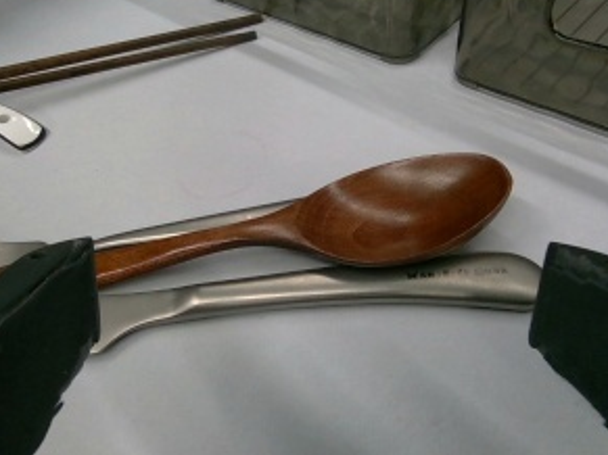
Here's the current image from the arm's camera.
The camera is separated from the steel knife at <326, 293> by one hundred forty-two millimetres.
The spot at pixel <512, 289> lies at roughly one hundred thirty-five millimetres from the camera.
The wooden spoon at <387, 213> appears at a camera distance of one hundred forty-one millimetres.
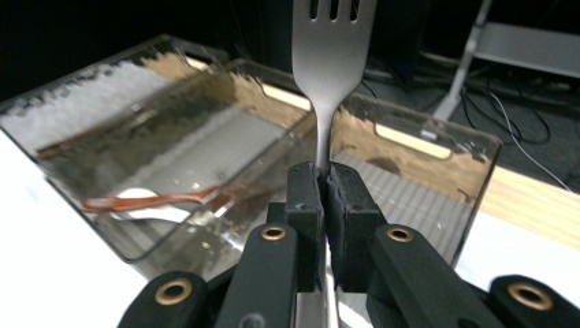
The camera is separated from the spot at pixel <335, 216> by eighty-one millimetres.
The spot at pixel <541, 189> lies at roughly three hundred twenty-one millimetres from the camera.
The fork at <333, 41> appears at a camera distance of eighty-two millimetres.
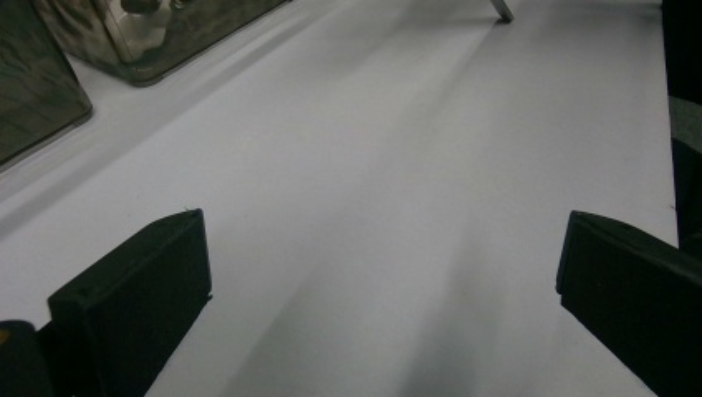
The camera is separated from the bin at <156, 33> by one hundred eighty-three millimetres.
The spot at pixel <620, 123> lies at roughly two hundred eight millimetres from the camera.
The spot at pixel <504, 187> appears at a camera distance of one hundred sixty-nine millimetres.
